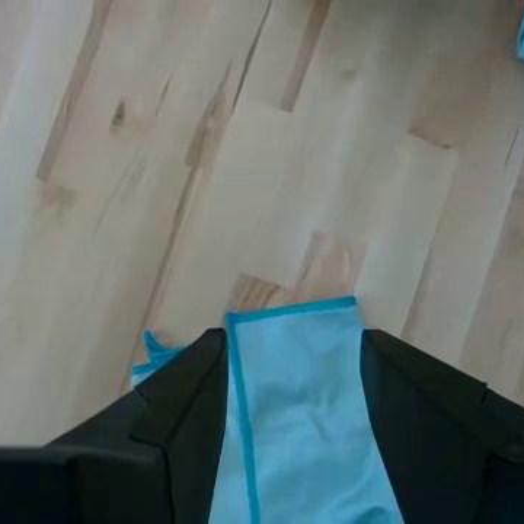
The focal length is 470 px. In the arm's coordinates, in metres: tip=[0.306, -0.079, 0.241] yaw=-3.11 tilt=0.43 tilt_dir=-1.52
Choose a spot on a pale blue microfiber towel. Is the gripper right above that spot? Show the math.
Pale blue microfiber towel: at (302, 473)
Spot straight below the gripper: (270, 318)
Offset right in the image ≈ 0.022 m
Offset up in the image ≈ -0.109 m
Image right, in the arm's axes = (cos(yaw), sin(yaw)) = (cos(-3.11), sin(-3.11)) = (-1.000, -0.032)
Image up, in the arm's axes = (-sin(yaw), cos(yaw)) = (0.032, -1.000)
Move = offset right · image right + offset up · image up = 0.022 · (-1.000, -0.032) + (-0.109) · (0.032, -1.000) = (-0.025, 0.108) m
Target = tip + move = (0.306, -0.079) + (-0.025, 0.108) = (0.281, 0.029) m
Distance to move = √((-0.025)² + 0.108²) = 0.111 m
Lined up (within 0.02 m)? 0.111 ≥ 0.02, so no
